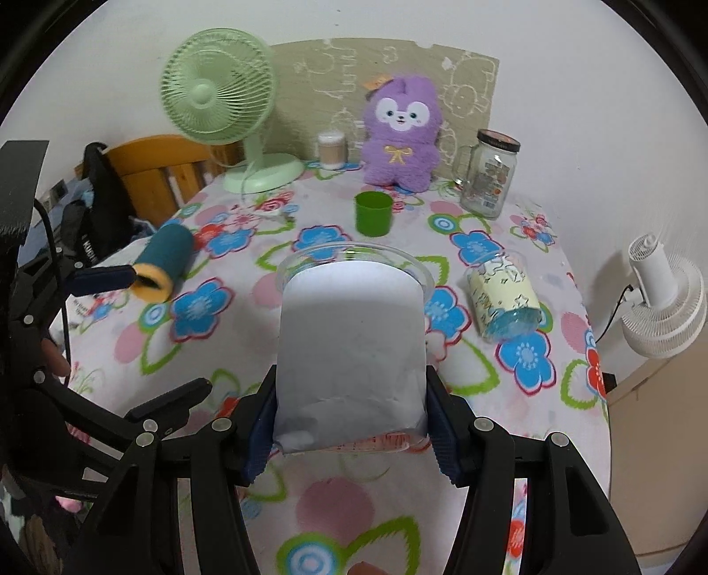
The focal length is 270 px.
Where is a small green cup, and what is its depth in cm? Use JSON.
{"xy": [375, 206], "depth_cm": 36.6}
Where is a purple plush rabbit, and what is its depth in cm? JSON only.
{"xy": [402, 116], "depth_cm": 37.5}
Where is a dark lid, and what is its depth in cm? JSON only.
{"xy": [495, 138], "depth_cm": 30.6}
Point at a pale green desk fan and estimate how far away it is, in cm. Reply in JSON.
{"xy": [217, 92], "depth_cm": 27.5}
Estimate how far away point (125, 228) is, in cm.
70.5
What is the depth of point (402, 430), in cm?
8.1
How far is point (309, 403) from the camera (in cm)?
8.1
